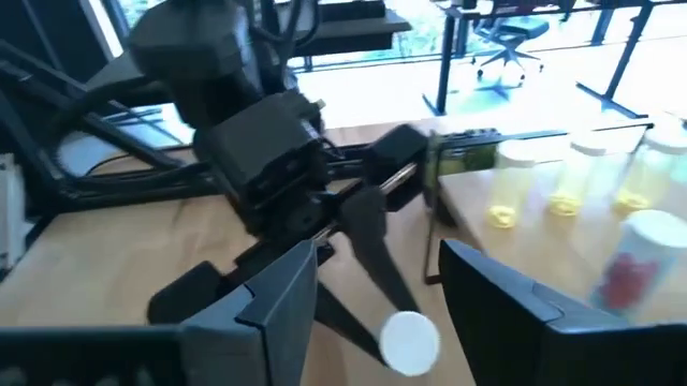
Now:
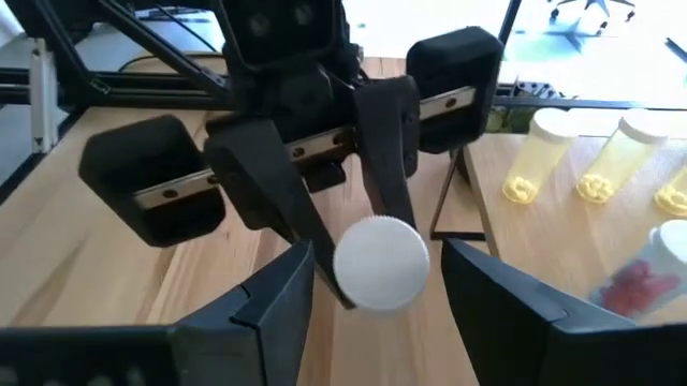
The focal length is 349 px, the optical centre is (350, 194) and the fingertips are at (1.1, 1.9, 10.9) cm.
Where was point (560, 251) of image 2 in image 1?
[551, 262]
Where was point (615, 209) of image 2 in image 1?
[584, 218]
